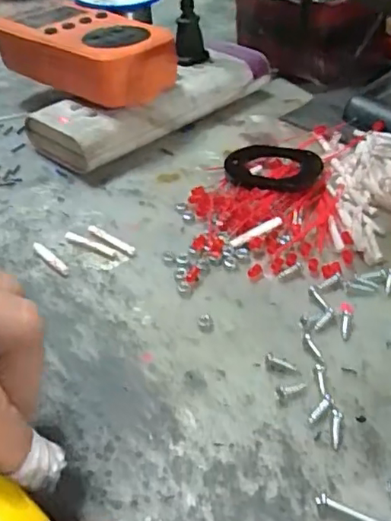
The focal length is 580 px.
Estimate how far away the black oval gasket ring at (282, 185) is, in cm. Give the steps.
Edges: (224, 163), (321, 173)
Real size ≈ 5.9 cm
Apparent size = sqrt((321 - 224)^2 + (173 - 163)^2) = 98 px
Depth = focal length * real size / apparent size = 580 * 5.9 / 98 = 34.9 cm
